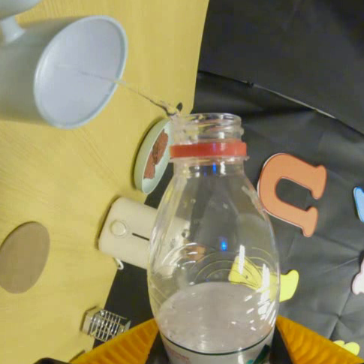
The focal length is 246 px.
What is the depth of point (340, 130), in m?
1.086
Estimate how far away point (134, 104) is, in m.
0.398
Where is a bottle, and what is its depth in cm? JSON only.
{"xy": [212, 269], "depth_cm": 8.8}
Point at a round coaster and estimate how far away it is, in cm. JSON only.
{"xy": [22, 256], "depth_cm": 22.8}
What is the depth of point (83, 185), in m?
0.344
